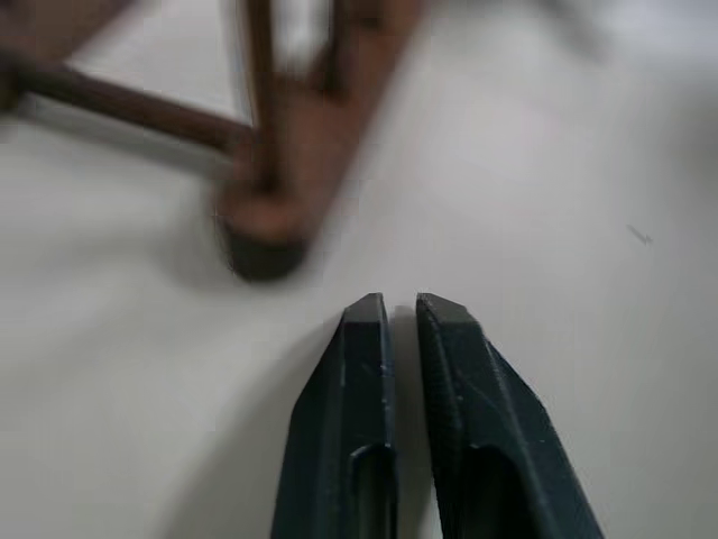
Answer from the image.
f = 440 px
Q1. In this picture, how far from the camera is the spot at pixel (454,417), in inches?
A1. The spot at pixel (454,417) sits about 2.4 inches away.

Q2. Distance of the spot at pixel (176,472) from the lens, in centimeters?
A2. About 8.1 centimeters from the camera.

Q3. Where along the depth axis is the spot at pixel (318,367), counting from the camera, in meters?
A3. The depth is 0.073 meters.

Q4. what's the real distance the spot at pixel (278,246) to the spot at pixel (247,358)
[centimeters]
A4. 2.5 centimeters or so.

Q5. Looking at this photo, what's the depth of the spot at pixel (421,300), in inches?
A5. Roughly 3.7 inches from the viewpoint.

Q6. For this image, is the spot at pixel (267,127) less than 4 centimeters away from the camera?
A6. No

